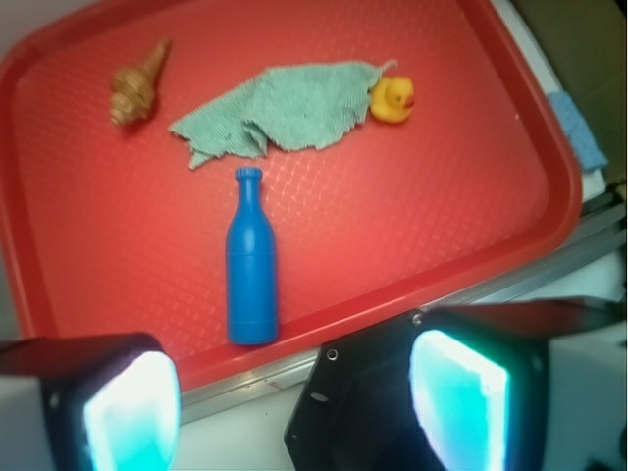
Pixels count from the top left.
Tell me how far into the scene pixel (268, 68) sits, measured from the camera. 23.8cm or so.
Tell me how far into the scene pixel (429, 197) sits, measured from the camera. 23.0cm or so.
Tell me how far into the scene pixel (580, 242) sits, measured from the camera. 22.8cm or so.
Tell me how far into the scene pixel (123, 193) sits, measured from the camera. 22.5cm or so.
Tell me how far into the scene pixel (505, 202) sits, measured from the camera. 23.1cm or so.
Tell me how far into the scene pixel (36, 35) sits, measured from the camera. 23.5cm or so.
